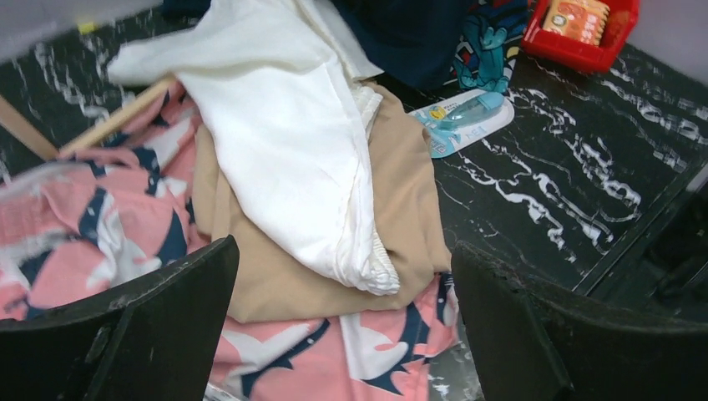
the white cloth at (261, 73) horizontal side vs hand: Left
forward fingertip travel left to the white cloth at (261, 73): 28.6 centimetres
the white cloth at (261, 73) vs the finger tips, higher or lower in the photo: Higher
